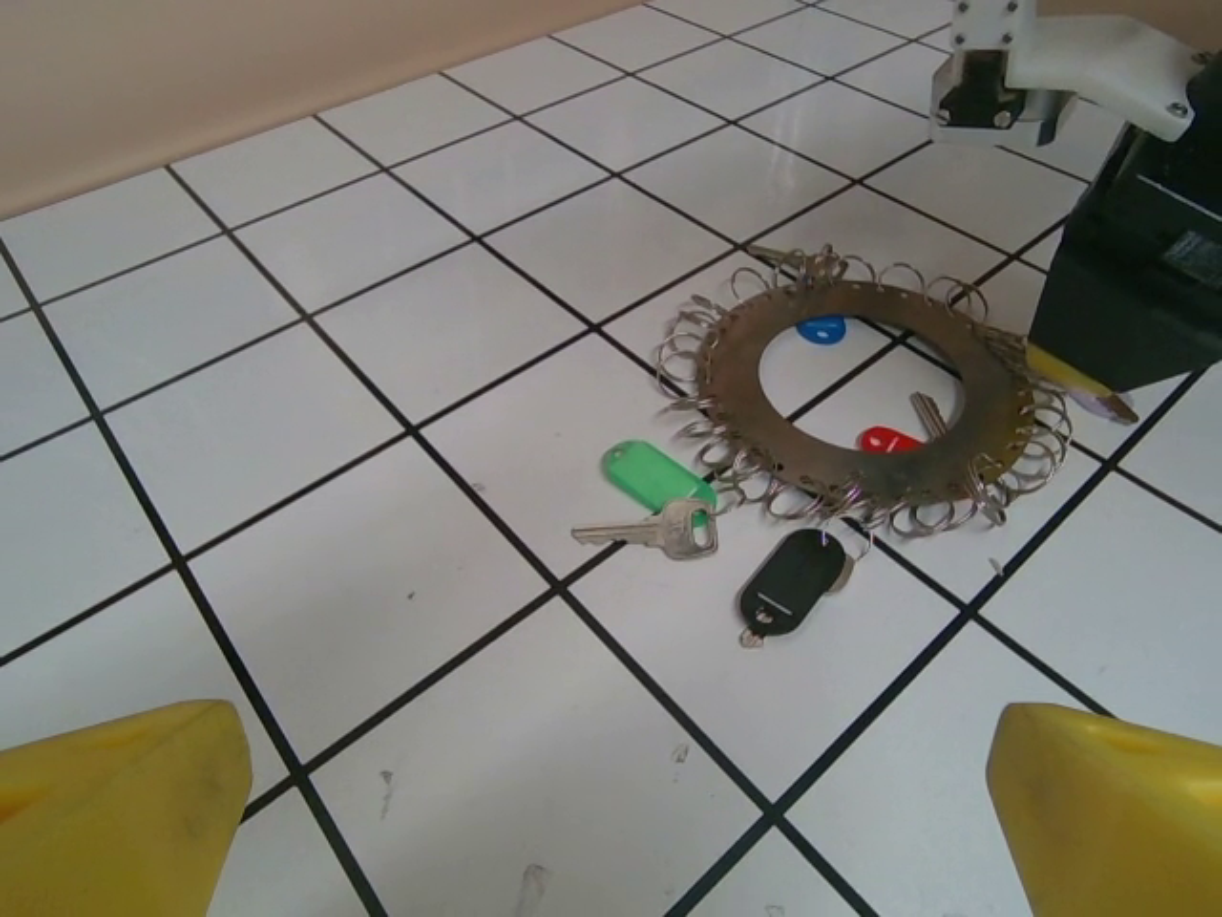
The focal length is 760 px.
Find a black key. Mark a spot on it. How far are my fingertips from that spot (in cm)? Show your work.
Where the fingertips would meet: at (618, 737), depth: about 9.4 cm
Black key: at (787, 583), depth: about 26.0 cm
Ahead = object depth - fingertip depth = 26.0 - 9.4 = 16.6 cm
Right of the fingertips: about 6.1 cm
Down from the fingertips: about 0.7 cm
Straight-line distance = sqrt(ahead^2 + right^2 + down^2) = sqrt(16.6^2 + 6.1^2 + 0.7^2) = 17.7 cm
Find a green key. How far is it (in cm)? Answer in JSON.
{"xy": [653, 469], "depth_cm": 29.5}
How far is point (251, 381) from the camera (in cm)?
33.8
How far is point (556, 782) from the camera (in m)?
0.223
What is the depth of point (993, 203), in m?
0.421
